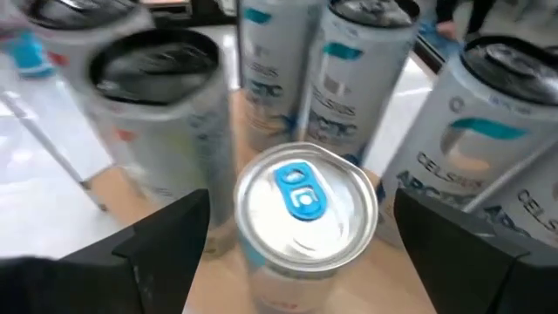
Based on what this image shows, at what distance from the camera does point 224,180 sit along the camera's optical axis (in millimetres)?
153

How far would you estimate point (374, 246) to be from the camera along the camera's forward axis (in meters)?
0.23

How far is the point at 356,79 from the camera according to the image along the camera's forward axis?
168mm

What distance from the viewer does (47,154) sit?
12.87 inches

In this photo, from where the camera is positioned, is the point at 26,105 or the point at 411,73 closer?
the point at 26,105

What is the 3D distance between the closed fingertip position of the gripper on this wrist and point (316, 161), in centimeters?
1.7

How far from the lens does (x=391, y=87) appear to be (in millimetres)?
178

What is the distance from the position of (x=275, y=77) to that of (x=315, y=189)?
0.12 metres

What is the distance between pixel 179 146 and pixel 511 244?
11.0 centimetres

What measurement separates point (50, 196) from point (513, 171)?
394mm

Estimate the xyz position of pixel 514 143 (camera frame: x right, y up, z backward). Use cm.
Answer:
(10.9, 0.5, -12.9)

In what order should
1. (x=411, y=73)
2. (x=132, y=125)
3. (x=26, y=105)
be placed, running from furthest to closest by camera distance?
1. (x=411, y=73)
2. (x=26, y=105)
3. (x=132, y=125)

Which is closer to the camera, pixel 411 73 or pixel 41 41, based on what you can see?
pixel 41 41

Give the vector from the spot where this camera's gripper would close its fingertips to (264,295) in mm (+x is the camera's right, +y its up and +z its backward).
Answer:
(-17, -45, -19)

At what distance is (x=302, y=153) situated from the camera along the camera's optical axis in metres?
0.11

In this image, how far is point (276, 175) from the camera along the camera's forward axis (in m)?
0.11

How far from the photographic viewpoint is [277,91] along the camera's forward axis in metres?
0.22

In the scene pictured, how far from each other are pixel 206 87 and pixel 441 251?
3.82 inches

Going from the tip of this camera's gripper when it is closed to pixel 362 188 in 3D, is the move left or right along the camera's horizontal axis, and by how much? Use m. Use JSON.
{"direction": "right", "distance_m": 0.021}

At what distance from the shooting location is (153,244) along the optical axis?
0.07 metres

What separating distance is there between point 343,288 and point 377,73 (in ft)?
0.51

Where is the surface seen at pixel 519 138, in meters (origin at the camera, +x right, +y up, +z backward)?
(0.109, 0.008, -0.127)

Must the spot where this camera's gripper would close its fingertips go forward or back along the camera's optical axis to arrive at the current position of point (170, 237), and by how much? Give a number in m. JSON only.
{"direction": "back", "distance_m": 0.037}

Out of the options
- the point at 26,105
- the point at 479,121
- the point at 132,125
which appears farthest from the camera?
the point at 26,105

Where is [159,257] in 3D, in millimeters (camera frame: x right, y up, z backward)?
(-29, -25, -67)

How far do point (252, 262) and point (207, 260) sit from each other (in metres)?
0.13

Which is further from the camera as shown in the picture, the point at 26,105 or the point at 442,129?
the point at 26,105
